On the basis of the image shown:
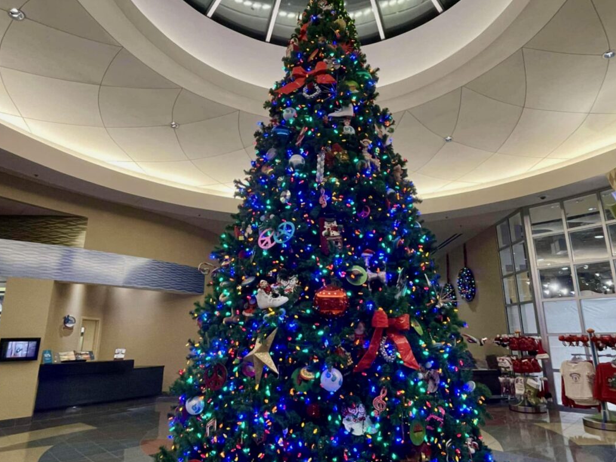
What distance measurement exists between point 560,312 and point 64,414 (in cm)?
1031

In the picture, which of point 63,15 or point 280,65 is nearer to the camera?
point 63,15

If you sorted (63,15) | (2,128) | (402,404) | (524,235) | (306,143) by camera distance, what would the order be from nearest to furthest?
(402,404) < (306,143) < (63,15) < (2,128) < (524,235)

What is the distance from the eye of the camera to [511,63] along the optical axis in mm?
5461

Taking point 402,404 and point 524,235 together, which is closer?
point 402,404

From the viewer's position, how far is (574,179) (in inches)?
262

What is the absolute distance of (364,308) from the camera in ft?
6.85

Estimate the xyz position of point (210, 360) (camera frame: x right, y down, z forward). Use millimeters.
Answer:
(-584, 780, 2162)

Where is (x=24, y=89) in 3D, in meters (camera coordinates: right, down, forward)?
(-4.57, -2.28, 5.95)

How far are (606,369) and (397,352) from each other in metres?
5.38

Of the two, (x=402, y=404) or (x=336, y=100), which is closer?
(x=402, y=404)

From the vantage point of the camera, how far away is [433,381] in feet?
6.85

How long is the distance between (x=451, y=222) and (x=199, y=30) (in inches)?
290

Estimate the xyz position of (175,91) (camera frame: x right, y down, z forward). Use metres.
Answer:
(-2.29, -2.44, 6.29)

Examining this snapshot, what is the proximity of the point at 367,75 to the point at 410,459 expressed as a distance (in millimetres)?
2660

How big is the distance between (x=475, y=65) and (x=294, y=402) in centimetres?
578

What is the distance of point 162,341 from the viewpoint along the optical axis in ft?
30.9

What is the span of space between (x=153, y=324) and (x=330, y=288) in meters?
8.80

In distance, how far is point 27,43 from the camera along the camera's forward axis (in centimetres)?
525

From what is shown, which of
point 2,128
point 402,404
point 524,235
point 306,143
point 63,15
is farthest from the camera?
point 524,235

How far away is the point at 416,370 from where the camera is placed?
6.57ft

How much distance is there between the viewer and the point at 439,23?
18.8ft

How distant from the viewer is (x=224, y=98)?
6518mm
